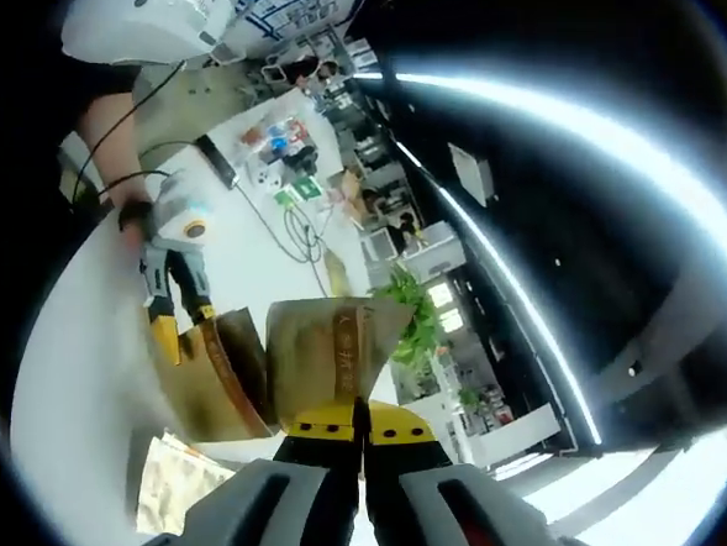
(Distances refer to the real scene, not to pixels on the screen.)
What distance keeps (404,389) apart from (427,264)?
296.5 centimetres

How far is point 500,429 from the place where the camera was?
14.063ft

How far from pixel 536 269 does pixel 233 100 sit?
4.902 m

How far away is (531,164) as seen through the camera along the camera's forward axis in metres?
2.454

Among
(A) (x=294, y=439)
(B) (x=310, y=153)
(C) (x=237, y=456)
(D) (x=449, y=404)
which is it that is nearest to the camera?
(A) (x=294, y=439)

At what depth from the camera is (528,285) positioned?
3.716m

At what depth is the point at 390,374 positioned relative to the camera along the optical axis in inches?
45.98

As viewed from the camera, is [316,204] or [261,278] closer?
[261,278]

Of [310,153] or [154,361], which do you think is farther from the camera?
[310,153]

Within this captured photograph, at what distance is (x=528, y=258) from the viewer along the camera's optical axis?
3.447 meters

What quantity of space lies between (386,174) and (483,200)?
2987 millimetres

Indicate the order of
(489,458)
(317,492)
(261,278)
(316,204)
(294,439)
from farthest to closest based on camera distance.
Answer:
(489,458) → (316,204) → (261,278) → (294,439) → (317,492)

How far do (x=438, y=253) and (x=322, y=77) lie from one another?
14.159 ft

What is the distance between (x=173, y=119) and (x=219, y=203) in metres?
1.912

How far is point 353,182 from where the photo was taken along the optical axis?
164.0 cm

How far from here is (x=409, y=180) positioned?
20.444 feet

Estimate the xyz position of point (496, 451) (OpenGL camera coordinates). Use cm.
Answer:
(275.6, -374.6, -402.1)

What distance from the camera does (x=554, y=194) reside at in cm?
228.4

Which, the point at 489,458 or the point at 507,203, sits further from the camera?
the point at 489,458

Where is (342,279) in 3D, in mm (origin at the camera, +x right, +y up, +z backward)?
(-84, -27, -1049)

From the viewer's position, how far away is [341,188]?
144.8 centimetres

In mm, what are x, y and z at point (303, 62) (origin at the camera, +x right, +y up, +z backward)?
(-895, 3013, -2785)

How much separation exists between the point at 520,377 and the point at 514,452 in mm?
1820
